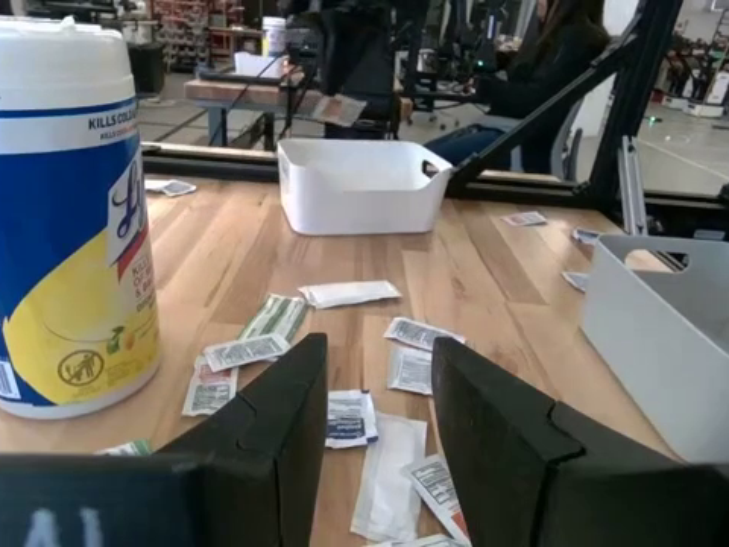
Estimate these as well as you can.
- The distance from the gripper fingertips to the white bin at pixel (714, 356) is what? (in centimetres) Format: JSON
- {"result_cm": 25.4}
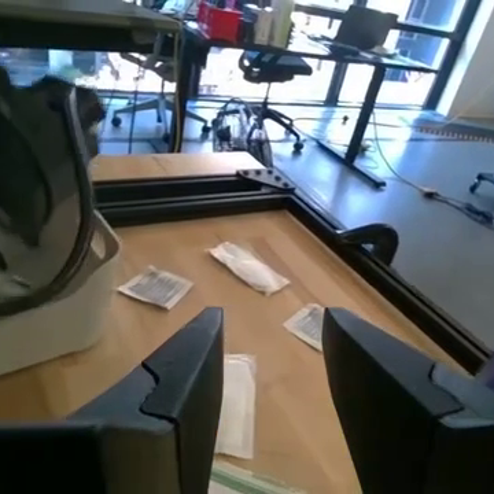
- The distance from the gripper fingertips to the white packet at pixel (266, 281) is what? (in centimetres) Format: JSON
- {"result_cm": 34.2}
